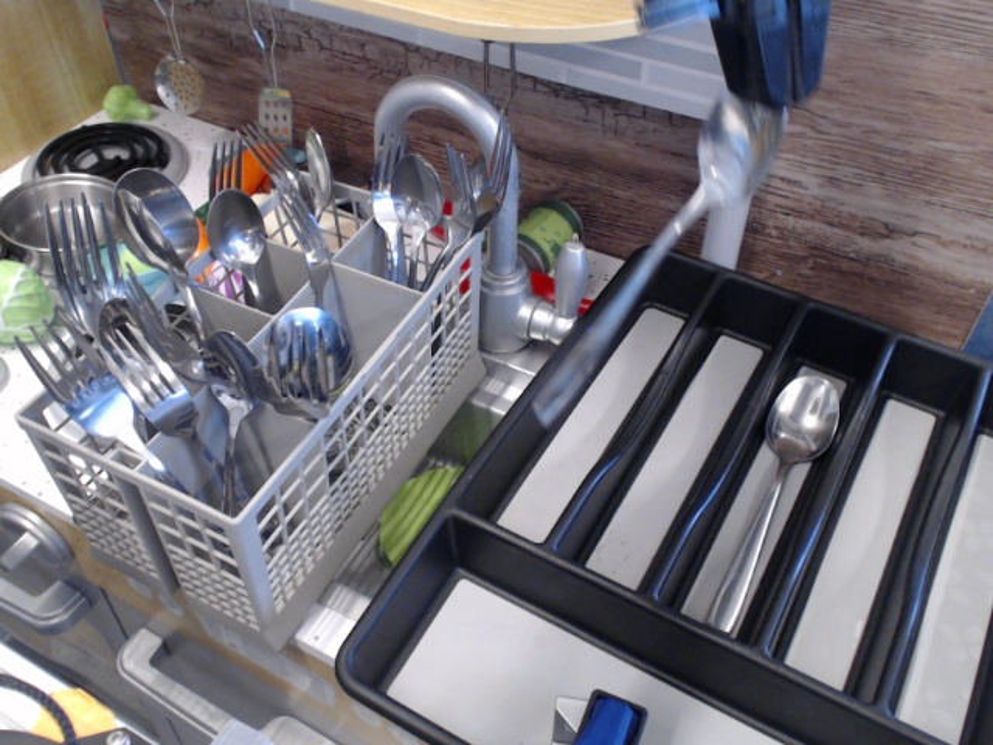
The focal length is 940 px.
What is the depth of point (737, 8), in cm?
32.8
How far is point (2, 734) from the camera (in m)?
0.253
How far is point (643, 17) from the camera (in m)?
0.329
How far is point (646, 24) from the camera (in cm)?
32.9
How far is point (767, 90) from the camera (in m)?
0.341
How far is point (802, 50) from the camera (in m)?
0.342
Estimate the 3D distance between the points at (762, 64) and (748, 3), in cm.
2.2
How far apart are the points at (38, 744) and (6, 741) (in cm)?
0.9
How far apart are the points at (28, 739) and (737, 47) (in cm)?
32.2
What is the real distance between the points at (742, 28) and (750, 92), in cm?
3.0
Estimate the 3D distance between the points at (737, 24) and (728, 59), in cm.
2.5
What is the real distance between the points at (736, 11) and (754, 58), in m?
0.017
